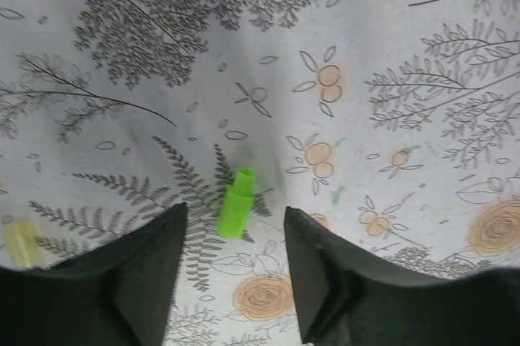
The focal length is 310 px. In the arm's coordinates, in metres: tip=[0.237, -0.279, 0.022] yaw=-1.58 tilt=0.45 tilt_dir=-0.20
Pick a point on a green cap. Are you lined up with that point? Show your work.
Green cap: pixel (237, 205)
Where the gripper would land: (232, 209)
Error right in the image ≈ 0.002 m
Error up in the image ≈ 0.003 m
Image right, in the arm's axes = (cos(yaw), sin(yaw)) = (cos(-1.58), sin(-1.58)) = (-0.009, -1.000)
Image up, in the arm's axes = (-sin(yaw), cos(yaw)) = (1.000, -0.009)
Move = error right × image right + error up × image up = 0.002 × (-0.009, -1.000) + 0.003 × (1.000, -0.009) = (0.003, -0.002) m
Target = tip + move = (0.237, -0.279) + (0.003, -0.002) = (0.240, -0.281) m
Distance to move = √(0.003² + (-0.002)²) = 0.004 m
Lined up (within 0.02 m)? 0.004 < 0.02, so yes
